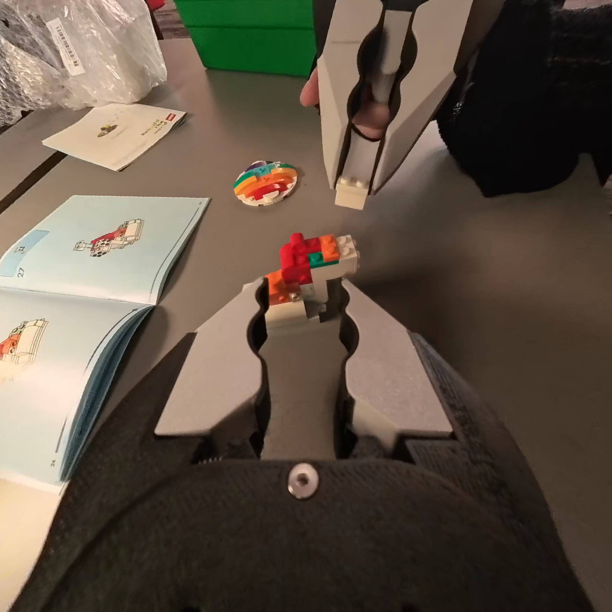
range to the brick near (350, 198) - 145 millimeters
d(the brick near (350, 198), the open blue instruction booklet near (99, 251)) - 232 millimeters
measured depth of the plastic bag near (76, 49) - 328 millimeters
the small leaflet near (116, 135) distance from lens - 347 millimeters
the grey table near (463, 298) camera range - 177 millimeters
